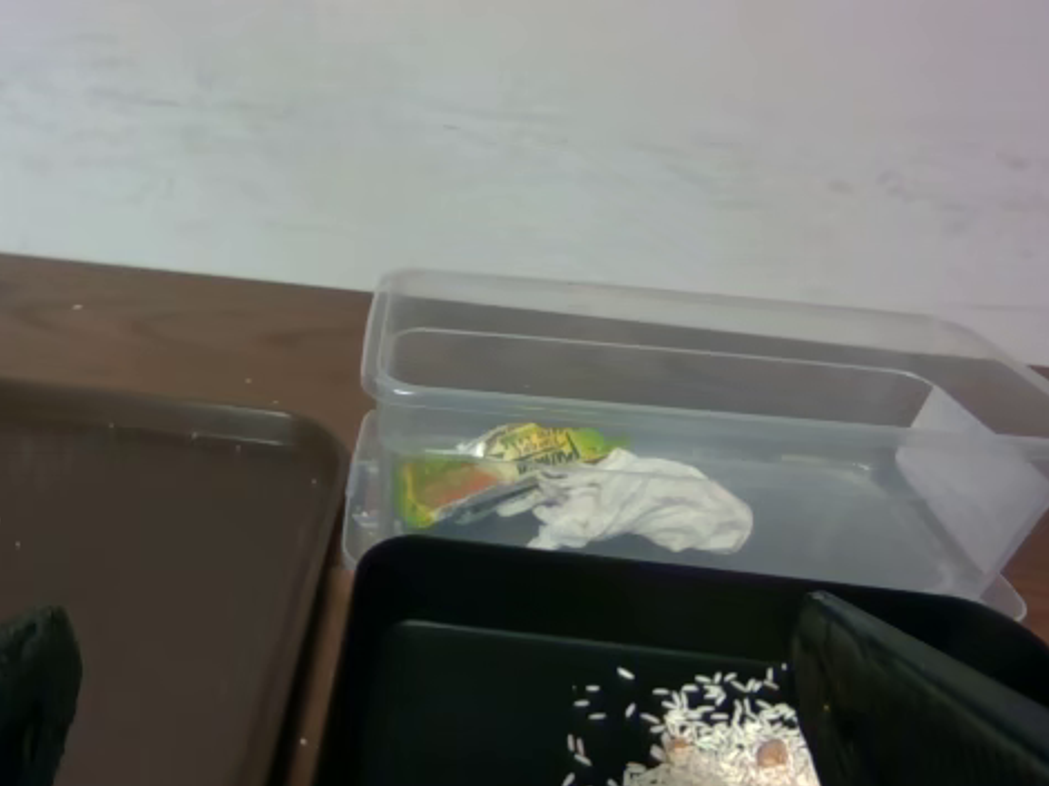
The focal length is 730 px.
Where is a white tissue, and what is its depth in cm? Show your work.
Location: (635, 493)
Opposite edges: (517, 498), (742, 502)
Size in the image = √((742 - 517)² + (502 - 498)²) = 225 px
True size ≈ 10.3 cm
Depth = focal length · true size / size in the image = 730 · 10.3 / 225 = 33.4 cm
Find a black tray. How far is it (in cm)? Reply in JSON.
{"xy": [493, 624], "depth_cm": 31.2}
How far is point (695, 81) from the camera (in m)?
0.521
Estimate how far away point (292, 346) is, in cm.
52.1
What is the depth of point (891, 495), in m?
0.377
